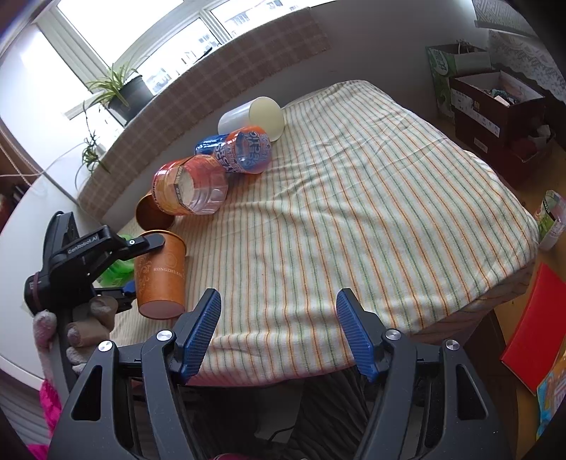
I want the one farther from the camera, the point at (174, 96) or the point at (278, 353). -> point at (174, 96)
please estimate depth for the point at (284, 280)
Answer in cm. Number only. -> 17.5
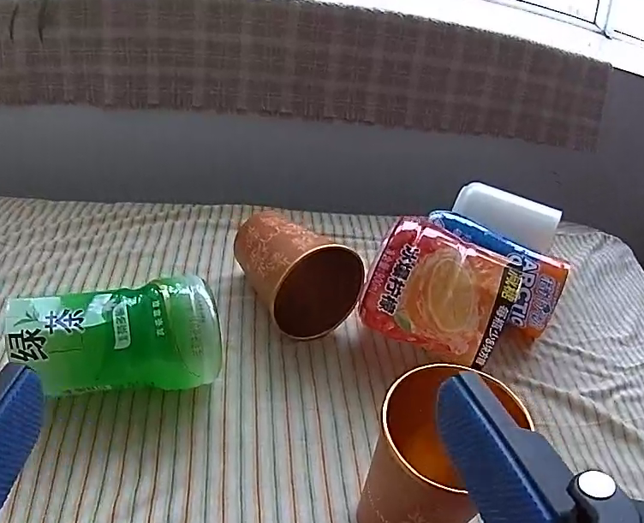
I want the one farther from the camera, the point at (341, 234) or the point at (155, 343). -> point at (341, 234)
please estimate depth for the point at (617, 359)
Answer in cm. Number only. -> 38.9
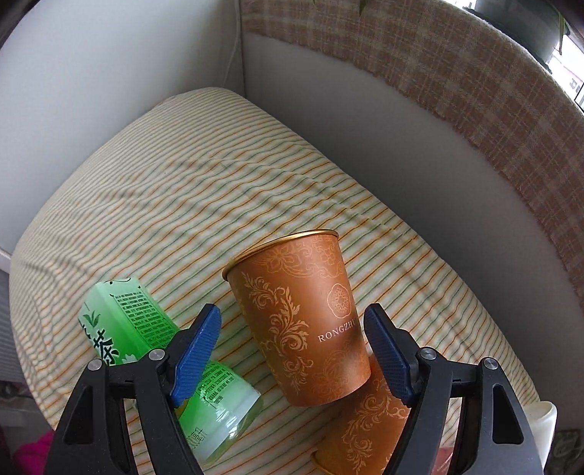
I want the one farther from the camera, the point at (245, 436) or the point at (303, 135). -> point at (303, 135)
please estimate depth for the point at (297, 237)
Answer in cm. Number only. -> 11.0
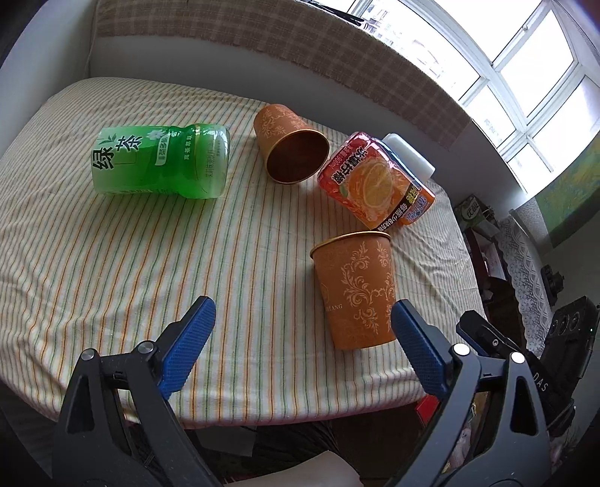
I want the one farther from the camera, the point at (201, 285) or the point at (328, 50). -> point at (328, 50)
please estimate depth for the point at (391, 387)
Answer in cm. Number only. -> 17.8
